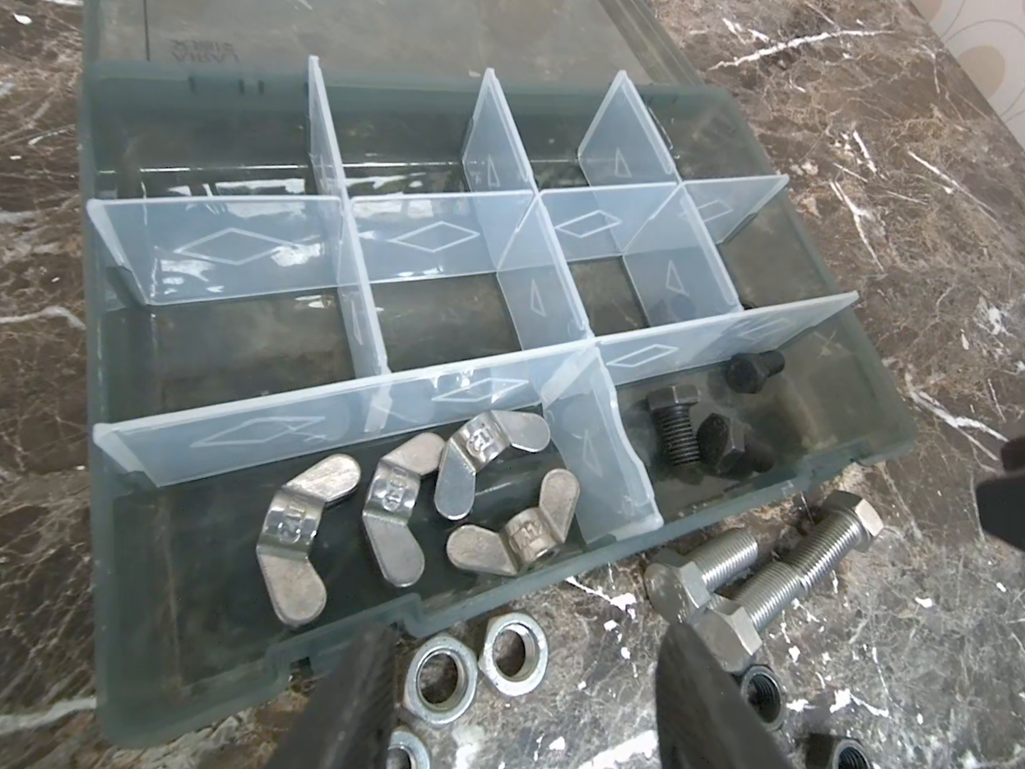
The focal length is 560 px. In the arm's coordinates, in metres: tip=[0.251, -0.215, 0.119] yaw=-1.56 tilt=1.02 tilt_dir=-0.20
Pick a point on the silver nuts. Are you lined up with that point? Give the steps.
Silver nuts: pixel (490, 669)
Going straight down, the gripper lands at: (414, 673)
Offset right in the image: about 0.024 m
Offset up in the image: about 0.002 m
Image right, in the arm's axes = (cos(yaw), sin(yaw)) = (cos(-1.56), sin(-1.56)) = (0.011, -1.000)
Image up, in the arm's axes = (-sin(yaw), cos(yaw)) = (1.000, 0.011)
Move = offset right * image right + offset up * image up = 0.024 * (0.011, -1.000) + 0.002 * (1.000, 0.011) = (0.002, -0.024) m
Target = tip + move = (0.251, -0.215) + (0.002, -0.024) = (0.253, -0.239) m
Distance to move = sqrt(0.002^2 + (-0.024)^2) = 0.024 m
Lined up (within 0.02 m)? 0.024 >= 0.02, so no
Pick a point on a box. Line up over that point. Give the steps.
Box: pixel (184, 673)
Going straight down, the gripper lands at: (414, 673)
Offset right in the image: about -0.068 m
Offset up in the image: about 0.001 m
Image right, in the arm's axes = (cos(yaw), sin(yaw)) = (cos(-1.56), sin(-1.56)) = (0.011, -1.000)
Image up, in the arm's axes = (-sin(yaw), cos(yaw)) = (1.000, 0.011)
Move = offset right * image right + offset up * image up = -0.068 * (0.011, -1.000) + 0.001 * (1.000, 0.011) = (0.000, 0.068) m
Target = tip + move = (0.251, -0.215) + (0.000, 0.068) = (0.251, -0.147) m
Distance to move = sqrt(0.000^2 + 0.068^2) = 0.068 m
Lined up to begin with (within 0.02 m)? 0.068 >= 0.02, so no
